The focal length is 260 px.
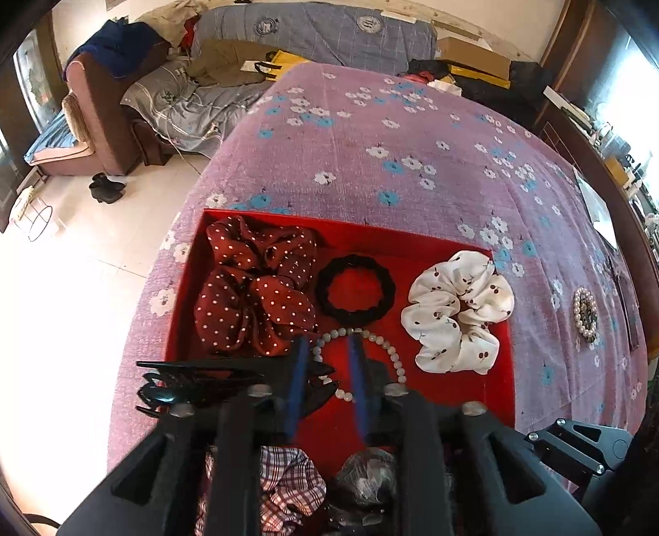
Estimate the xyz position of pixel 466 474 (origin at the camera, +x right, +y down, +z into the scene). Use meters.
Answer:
(0.036, 0.053, 0.043)

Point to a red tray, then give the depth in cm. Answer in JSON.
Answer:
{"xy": [503, 396], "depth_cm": 14.1}

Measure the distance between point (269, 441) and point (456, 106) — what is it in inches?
23.09

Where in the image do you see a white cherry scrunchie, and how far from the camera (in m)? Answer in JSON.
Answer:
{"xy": [455, 313], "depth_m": 0.164}

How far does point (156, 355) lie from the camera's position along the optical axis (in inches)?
5.67

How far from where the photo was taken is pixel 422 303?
0.168 meters

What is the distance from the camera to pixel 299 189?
233 millimetres

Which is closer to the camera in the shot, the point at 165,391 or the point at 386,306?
the point at 165,391

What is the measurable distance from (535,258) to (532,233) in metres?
0.045

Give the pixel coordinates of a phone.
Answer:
(626, 305)

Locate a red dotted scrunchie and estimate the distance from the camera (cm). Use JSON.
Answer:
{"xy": [251, 288], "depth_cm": 15.1}

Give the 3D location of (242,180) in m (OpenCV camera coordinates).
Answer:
(-0.083, -0.084, 0.226)

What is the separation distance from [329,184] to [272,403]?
21.1cm

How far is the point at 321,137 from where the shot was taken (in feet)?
0.911

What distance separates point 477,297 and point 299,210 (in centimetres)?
16.2

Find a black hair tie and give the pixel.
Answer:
[355, 290]

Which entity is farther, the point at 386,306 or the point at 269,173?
the point at 269,173

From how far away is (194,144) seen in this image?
101.7 cm

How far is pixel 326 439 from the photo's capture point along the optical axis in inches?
5.35

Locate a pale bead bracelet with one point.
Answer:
[393, 359]

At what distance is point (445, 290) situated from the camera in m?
0.172

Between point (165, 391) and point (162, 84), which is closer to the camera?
point (165, 391)

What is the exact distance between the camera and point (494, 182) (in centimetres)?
29.4
